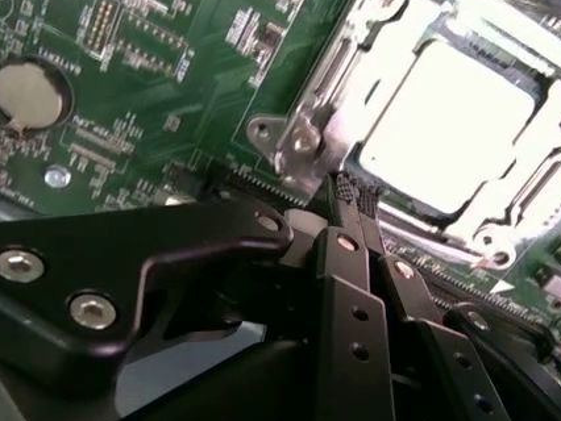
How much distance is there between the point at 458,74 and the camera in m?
0.146

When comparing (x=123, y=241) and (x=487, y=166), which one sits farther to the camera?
(x=487, y=166)

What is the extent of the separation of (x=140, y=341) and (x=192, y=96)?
8.9 centimetres

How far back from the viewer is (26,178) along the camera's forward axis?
0.578 ft

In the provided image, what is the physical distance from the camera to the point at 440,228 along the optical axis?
17.0cm

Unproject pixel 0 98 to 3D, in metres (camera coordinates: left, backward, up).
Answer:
(0.083, -0.159, 0.033)

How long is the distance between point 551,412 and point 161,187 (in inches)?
5.10

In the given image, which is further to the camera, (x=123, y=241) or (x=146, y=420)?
(x=123, y=241)

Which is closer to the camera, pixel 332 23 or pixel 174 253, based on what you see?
pixel 174 253

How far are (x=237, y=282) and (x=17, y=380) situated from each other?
0.156 feet

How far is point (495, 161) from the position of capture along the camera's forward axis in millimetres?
157

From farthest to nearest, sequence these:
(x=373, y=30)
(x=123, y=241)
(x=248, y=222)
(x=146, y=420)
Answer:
(x=373, y=30)
(x=248, y=222)
(x=123, y=241)
(x=146, y=420)

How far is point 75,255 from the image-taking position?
8.1 centimetres

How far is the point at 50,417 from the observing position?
0.221 feet

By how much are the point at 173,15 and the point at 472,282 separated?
133 mm

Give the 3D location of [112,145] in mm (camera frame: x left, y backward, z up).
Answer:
(53, -170, 21)

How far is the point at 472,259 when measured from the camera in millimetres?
177

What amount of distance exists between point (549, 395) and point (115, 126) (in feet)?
0.459

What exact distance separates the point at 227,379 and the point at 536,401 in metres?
0.061

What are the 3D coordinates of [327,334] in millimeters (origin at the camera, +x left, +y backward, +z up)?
(-8, -84, -20)

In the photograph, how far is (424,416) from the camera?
0.086m

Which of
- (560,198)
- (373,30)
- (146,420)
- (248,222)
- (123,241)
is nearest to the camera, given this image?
(146,420)

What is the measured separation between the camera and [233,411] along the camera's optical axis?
73 mm
